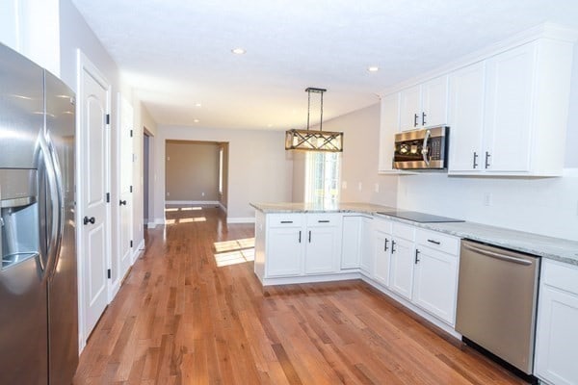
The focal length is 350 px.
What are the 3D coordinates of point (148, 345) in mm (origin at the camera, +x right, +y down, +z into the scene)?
(-1056, 1150, 2613)

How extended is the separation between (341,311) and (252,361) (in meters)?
1.19

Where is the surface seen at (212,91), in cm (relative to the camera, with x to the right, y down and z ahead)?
(-101, -133, 457)

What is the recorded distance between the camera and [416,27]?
8.07 ft

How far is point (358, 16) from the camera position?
232 cm

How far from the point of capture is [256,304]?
348 centimetres

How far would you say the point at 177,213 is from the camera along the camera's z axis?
33.6ft

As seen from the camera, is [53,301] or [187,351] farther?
[187,351]

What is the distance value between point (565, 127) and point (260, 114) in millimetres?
4482

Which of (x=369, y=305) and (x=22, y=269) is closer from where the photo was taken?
(x=22, y=269)

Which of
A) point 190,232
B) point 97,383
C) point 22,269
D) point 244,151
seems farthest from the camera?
point 244,151

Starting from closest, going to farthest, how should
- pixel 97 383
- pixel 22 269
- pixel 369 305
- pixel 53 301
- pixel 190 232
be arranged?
1. pixel 22 269
2. pixel 53 301
3. pixel 97 383
4. pixel 369 305
5. pixel 190 232

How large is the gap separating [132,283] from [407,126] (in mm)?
3581

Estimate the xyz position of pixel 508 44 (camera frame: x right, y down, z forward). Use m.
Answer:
(1.68, -1.13, 2.65)

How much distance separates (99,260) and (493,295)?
3.15 metres

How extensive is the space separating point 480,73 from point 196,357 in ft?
10.4

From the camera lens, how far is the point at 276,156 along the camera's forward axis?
879cm

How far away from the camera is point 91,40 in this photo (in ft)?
8.88

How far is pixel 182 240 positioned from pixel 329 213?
134 inches

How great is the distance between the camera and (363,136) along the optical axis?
543cm

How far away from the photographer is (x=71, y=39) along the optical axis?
2.28 metres

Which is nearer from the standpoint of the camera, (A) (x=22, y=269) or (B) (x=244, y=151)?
(A) (x=22, y=269)

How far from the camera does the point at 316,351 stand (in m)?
2.59
